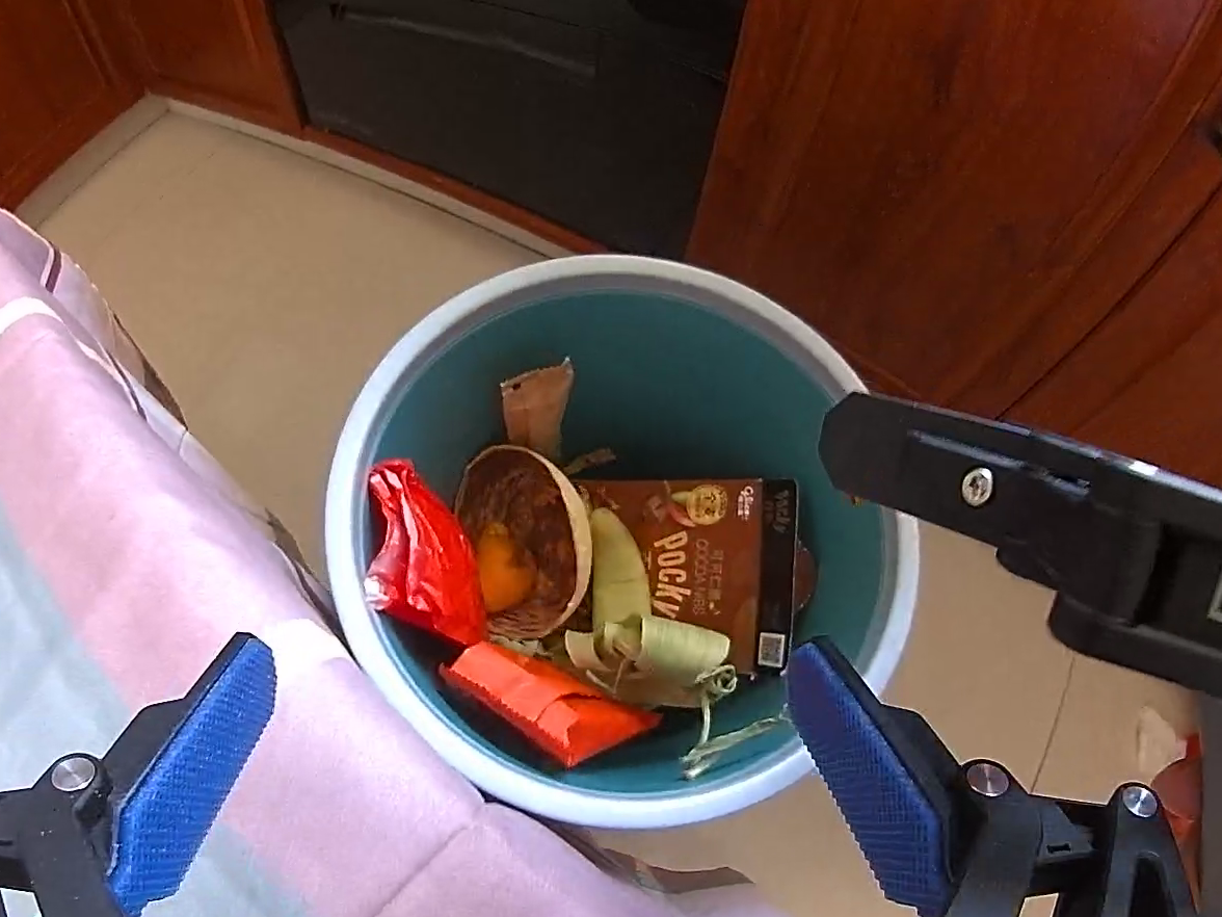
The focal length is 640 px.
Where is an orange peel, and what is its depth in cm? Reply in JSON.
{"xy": [505, 573], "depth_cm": 34.9}
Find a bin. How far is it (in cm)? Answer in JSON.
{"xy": [805, 408], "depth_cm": 27.9}
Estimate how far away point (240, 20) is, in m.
0.665
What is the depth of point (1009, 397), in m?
0.484
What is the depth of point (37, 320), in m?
0.214
